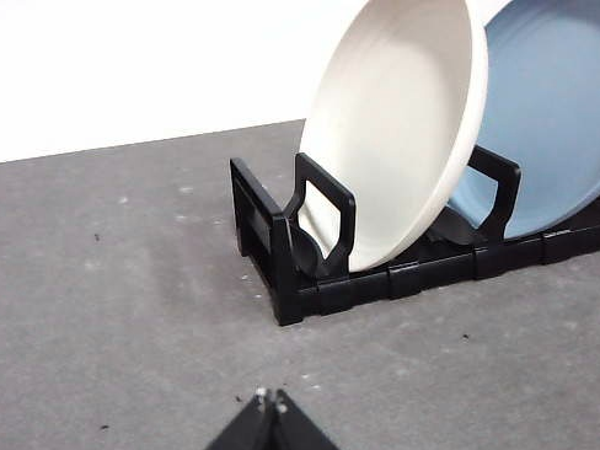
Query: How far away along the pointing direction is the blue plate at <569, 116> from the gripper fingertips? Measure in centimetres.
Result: 30.6 cm
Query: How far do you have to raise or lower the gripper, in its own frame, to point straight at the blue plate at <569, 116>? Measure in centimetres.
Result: 5.2 cm up
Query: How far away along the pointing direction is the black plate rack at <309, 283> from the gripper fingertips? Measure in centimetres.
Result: 23.9 cm
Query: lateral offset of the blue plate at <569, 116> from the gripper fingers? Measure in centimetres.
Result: 21.3 cm right
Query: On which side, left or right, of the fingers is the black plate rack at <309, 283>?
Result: Right
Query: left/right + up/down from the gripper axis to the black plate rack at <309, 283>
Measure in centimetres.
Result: 2.6 cm right, 5.1 cm down
